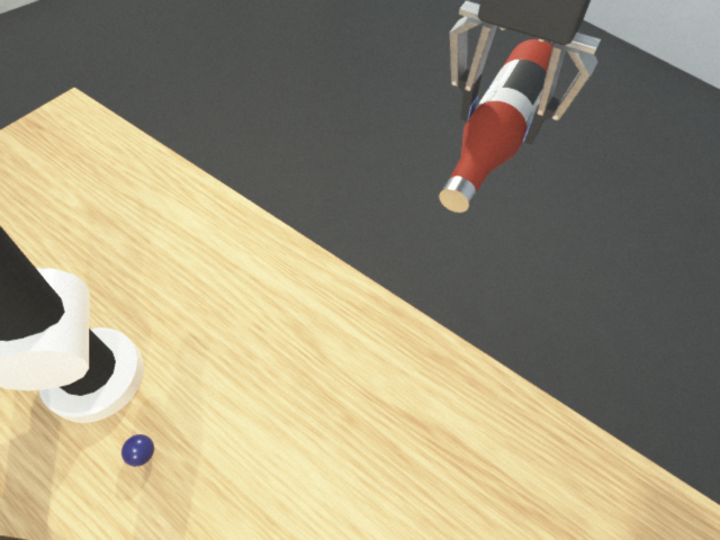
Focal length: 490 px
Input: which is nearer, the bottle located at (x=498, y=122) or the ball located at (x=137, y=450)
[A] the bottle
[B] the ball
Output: A
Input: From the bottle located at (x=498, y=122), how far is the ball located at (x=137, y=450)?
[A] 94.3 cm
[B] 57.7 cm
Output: B
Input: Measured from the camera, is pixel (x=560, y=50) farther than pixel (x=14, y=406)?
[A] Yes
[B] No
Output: B
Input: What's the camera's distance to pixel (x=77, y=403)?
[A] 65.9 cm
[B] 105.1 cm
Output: A
